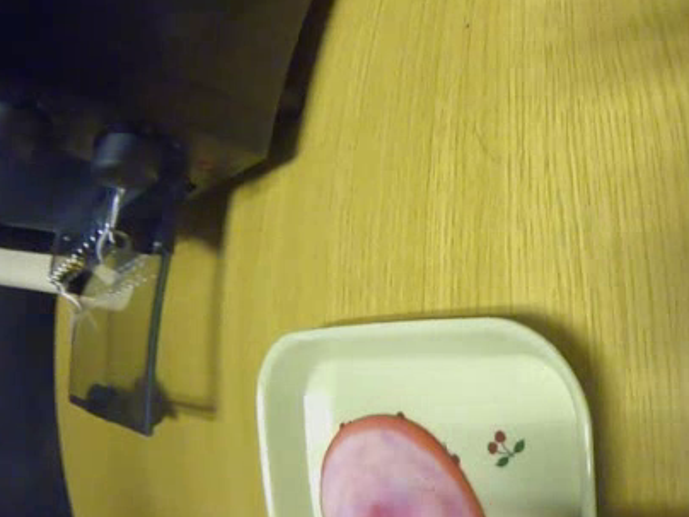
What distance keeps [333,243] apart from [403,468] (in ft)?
0.364

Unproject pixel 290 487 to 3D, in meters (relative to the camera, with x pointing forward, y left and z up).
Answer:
(0.222, 0.030, -0.107)

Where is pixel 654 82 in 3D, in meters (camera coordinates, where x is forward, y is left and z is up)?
(0.137, -0.083, 0.062)

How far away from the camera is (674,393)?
0.115m

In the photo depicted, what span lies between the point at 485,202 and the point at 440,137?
0.131 feet

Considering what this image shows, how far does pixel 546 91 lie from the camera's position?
0.168m

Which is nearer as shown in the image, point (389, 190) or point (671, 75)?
point (671, 75)

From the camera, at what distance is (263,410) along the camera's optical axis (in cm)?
22.8

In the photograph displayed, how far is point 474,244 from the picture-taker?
178mm

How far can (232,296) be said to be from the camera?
0.316 metres

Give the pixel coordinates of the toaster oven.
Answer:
(145, 45)

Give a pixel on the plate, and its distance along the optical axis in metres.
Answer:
[435, 360], 0.179 metres

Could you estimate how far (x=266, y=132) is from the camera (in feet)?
0.912

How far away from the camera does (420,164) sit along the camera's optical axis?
0.208 meters

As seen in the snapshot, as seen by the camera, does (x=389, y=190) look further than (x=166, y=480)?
No

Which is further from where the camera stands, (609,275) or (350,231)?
(350,231)

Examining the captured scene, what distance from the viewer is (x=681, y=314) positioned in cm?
11.8

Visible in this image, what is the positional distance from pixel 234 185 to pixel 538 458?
0.863 ft

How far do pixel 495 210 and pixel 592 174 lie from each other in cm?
3.6
